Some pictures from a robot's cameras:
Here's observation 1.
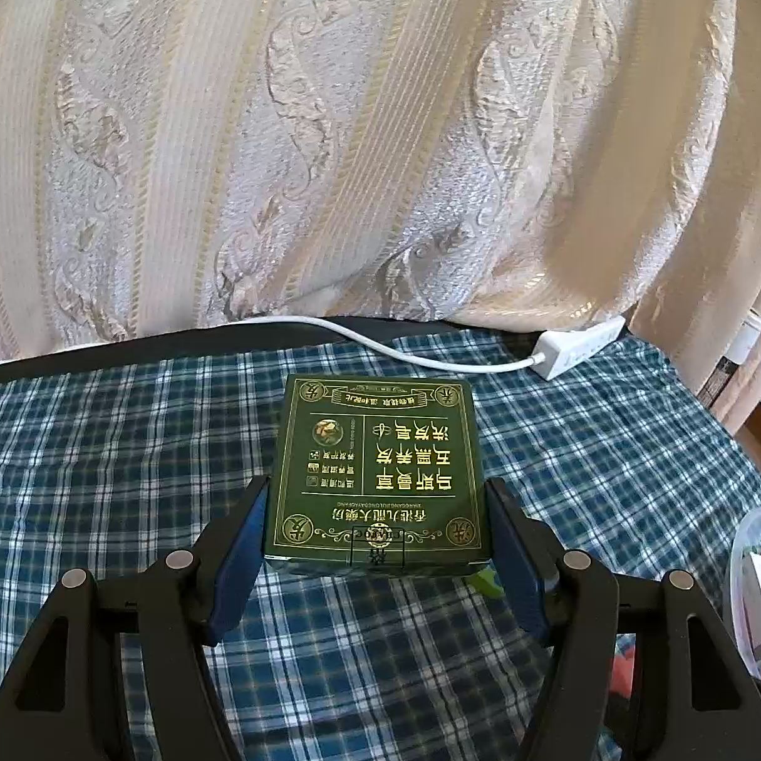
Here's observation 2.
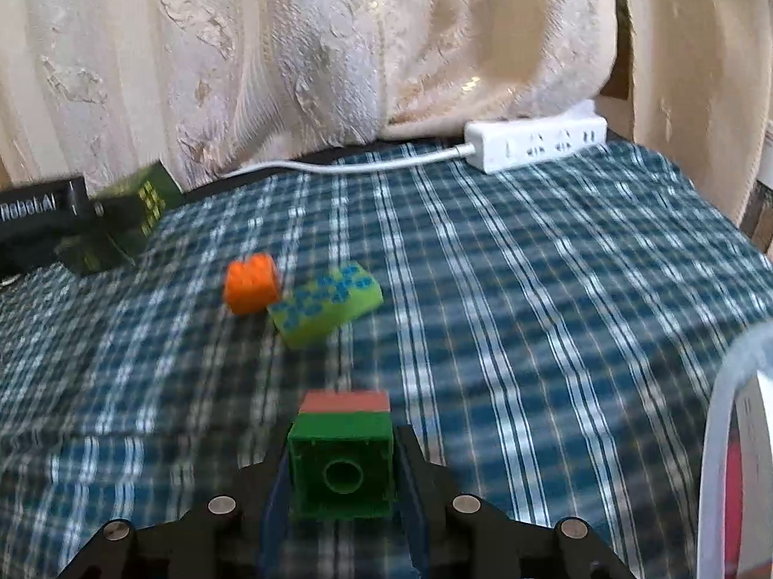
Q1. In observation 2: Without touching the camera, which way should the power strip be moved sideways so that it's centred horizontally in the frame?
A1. left

